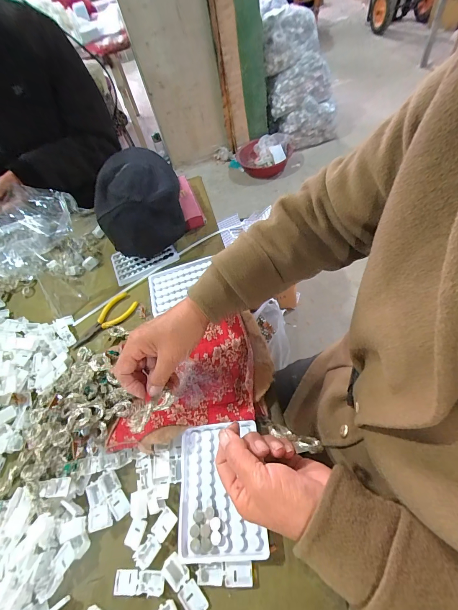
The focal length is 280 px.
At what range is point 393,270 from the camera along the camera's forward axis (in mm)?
228

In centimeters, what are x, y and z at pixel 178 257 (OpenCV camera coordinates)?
(-9.7, -9.3, 55.0)

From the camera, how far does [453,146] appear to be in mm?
175

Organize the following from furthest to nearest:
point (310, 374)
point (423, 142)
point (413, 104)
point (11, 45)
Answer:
point (11, 45), point (310, 374), point (413, 104), point (423, 142)

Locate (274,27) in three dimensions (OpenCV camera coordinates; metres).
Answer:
(0.242, -1.480, 1.504)

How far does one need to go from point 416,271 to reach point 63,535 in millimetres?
436

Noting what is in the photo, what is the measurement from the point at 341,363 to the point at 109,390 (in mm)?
336

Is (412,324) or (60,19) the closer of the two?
(412,324)

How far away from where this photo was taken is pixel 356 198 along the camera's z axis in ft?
0.900

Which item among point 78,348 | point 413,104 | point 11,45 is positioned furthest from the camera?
point 11,45

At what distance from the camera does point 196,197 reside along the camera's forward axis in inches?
24.86

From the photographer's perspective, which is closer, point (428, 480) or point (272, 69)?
point (428, 480)

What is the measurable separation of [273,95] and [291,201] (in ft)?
6.010

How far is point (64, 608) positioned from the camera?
0.290 m

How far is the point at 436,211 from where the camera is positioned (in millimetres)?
192

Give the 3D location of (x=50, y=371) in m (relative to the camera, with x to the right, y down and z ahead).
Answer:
(-0.281, 0.105, 0.443)

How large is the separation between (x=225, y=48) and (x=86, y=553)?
2030 millimetres

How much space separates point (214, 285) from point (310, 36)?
199.9 cm

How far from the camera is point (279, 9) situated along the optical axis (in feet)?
4.939

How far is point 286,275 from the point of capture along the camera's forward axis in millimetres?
342

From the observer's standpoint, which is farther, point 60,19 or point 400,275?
point 60,19

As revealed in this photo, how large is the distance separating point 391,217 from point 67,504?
1.500 ft

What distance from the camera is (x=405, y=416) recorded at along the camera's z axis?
0.204 meters
